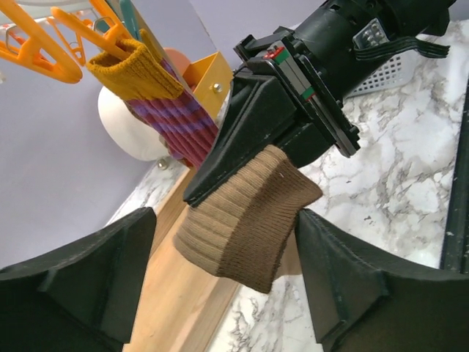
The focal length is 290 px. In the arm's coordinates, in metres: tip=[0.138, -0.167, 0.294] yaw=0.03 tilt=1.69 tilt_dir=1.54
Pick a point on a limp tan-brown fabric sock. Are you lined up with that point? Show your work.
Limp tan-brown fabric sock: at (233, 236)
Spot straight below the gripper: (223, 215)
Offset right in the image ~ 0.002 m
Offset up in the image ~ -0.010 m
Image right, in the arm's axes = (cos(yaw), sin(yaw)) = (cos(0.03), sin(0.03)) = (1.000, 0.030)
Image up, in the arm's axes = (-sin(yaw), cos(yaw)) = (-0.030, 1.000)
Move = offset right * image right + offset up * image up = 0.002 * (1.000, 0.030) + (-0.010) * (-0.030, 1.000) = (0.002, -0.010) m
Target = tip + move = (0.138, -0.167) + (0.002, -0.010) = (0.140, -0.177) m
Length of the move = sqrt(0.002**2 + (-0.010)**2) = 0.010 m
Lined up (within 0.02 m)? 0.010 < 0.02, so yes
